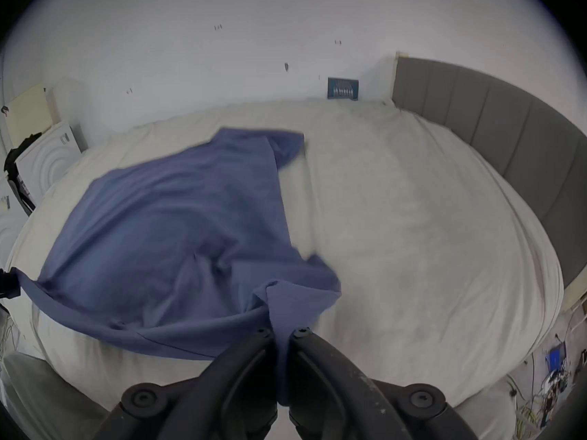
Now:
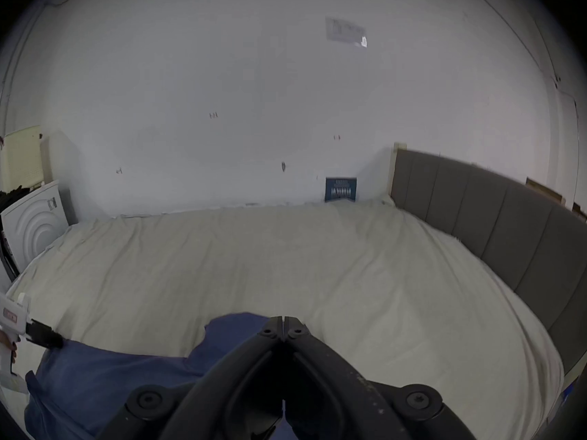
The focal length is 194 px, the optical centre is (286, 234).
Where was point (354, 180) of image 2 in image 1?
[356, 82]
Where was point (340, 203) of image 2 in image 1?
[343, 102]
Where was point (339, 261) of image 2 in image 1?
[329, 121]
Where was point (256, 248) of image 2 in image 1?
[257, 117]
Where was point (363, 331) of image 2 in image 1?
[342, 154]
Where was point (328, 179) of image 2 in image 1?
[330, 79]
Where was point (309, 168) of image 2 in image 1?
[312, 69]
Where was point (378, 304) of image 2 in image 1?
[359, 143]
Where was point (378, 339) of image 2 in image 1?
[355, 160]
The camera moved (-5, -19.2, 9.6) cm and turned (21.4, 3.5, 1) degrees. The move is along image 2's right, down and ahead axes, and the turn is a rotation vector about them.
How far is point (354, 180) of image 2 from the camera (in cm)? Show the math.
Match in image 1: (356, 82)
Lens distortion: too large to triangulate
Depth ≈ 98.9 cm
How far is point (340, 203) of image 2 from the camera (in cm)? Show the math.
Match in image 1: (343, 102)
Lens distortion: too large to triangulate
Depth ≈ 92.1 cm
